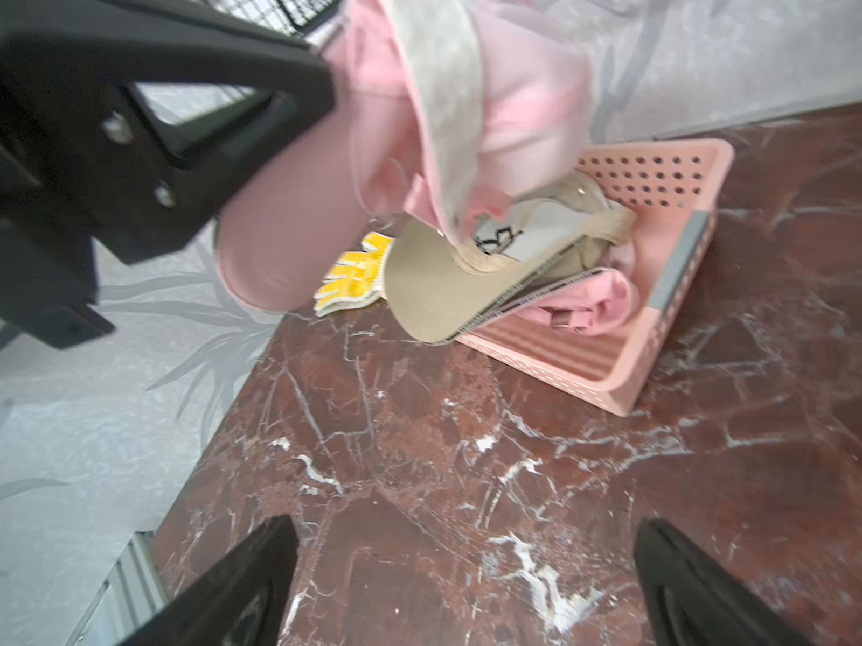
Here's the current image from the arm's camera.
the basket at (666, 178) distance (gripper tips): 343 mm.
finger alignment to the silver rivet at (116, 128): 93 mm to the left; 89 mm up.
the silver rivet at (116, 128) along-axis distance ahead of gripper: 45 mm.
